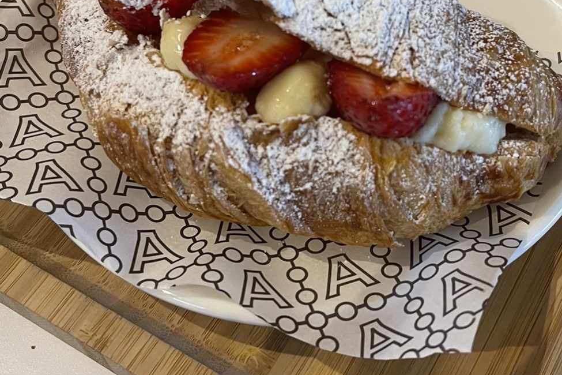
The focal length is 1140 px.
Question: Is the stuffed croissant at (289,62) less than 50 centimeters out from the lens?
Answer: Yes.

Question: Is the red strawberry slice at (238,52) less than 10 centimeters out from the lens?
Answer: No.

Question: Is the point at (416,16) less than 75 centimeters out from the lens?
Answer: Yes.

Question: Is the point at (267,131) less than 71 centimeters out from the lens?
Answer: Yes.

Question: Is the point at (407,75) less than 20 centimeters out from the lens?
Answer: No.

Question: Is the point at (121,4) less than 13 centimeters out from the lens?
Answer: No.

